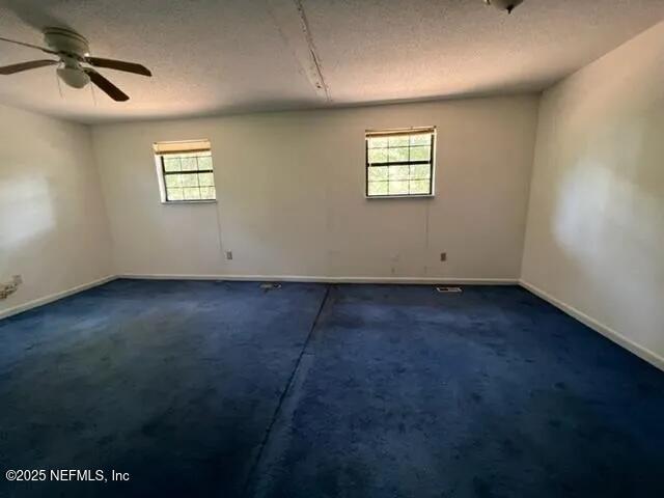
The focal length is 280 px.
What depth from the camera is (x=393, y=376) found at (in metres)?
2.06

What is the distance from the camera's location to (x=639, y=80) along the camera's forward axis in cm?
219

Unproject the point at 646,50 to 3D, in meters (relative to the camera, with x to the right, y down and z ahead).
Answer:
(2.37, -1.50, 2.13)

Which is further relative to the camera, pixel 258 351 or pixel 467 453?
pixel 258 351

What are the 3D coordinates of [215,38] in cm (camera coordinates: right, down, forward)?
(-87, -157, 211)

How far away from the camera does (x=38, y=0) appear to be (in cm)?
164

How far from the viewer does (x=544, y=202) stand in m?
3.41

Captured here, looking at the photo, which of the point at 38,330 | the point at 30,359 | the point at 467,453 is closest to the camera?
the point at 467,453

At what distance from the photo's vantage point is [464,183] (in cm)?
380

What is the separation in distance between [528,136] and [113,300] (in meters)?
5.83

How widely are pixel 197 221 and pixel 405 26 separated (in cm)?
377

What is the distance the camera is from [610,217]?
8.13 feet

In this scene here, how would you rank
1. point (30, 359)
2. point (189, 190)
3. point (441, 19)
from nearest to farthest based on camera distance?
1. point (441, 19)
2. point (30, 359)
3. point (189, 190)

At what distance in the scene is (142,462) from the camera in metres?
1.41

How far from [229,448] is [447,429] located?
1.18 meters

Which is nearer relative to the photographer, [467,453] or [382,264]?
[467,453]

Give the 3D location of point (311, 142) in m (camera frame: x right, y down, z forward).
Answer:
(-0.29, -1.50, 3.99)

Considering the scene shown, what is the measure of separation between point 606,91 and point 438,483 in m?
3.36

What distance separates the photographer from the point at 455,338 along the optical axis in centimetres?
256

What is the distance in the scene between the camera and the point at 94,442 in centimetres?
153

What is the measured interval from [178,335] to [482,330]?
294cm

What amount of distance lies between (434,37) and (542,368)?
2.62m
